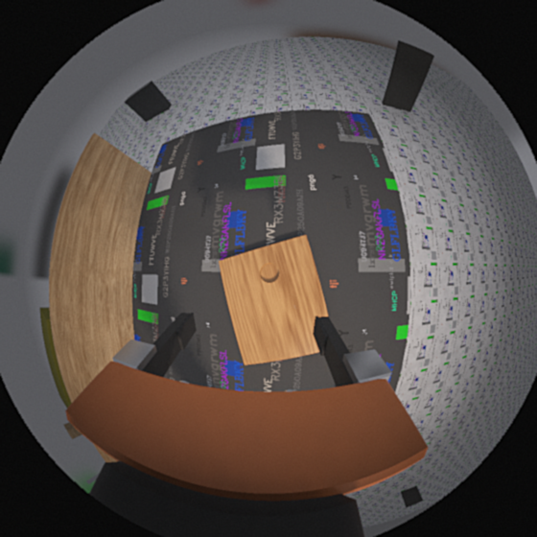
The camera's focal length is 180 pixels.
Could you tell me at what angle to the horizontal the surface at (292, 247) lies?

Roughly 0°.

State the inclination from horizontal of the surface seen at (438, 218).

Roughly 0°.

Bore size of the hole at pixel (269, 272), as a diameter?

Roughly 3.0 cm.

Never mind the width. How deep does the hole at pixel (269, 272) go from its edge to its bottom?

Roughly 0.8 cm.

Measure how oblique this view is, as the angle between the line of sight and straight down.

Roughly 12°.

